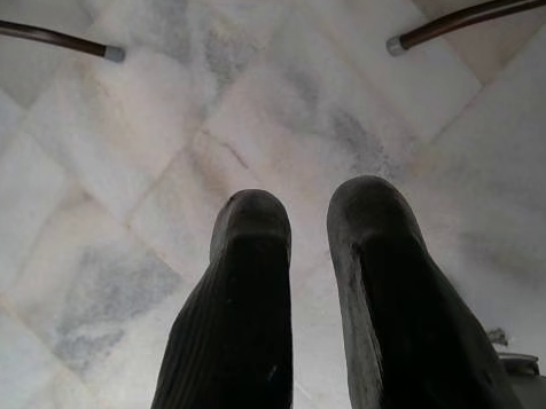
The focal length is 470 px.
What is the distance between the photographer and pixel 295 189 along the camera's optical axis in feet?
2.274

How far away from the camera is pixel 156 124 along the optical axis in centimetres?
75.0

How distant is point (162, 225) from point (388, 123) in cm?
38.0

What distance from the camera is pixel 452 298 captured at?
6.9cm

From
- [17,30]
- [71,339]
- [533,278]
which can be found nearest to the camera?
[533,278]

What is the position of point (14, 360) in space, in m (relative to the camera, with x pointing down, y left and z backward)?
(0.269, 0.446, -0.815)

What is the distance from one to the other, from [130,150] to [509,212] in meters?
0.577

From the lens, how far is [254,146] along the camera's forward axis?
0.709m

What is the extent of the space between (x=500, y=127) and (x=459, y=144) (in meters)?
0.058

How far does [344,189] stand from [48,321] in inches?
32.64

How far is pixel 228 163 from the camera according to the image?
2.356 feet

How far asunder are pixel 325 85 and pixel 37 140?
19.98 inches

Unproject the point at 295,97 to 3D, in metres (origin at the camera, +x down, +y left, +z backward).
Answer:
(-0.160, -0.034, -0.694)

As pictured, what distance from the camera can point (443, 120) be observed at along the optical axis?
2.115 ft

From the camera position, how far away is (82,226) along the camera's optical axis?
0.782 m

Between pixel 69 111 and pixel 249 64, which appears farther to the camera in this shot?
pixel 69 111

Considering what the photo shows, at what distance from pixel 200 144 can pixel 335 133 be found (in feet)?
0.694

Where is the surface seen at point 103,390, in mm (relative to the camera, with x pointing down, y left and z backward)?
(302, 274, -768)

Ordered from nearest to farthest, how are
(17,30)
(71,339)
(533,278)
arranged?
1. (533,278)
2. (17,30)
3. (71,339)

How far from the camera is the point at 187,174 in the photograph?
2.410 feet

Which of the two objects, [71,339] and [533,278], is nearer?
[533,278]

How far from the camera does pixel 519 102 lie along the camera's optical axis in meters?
0.622

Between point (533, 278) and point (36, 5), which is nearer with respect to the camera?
point (533, 278)
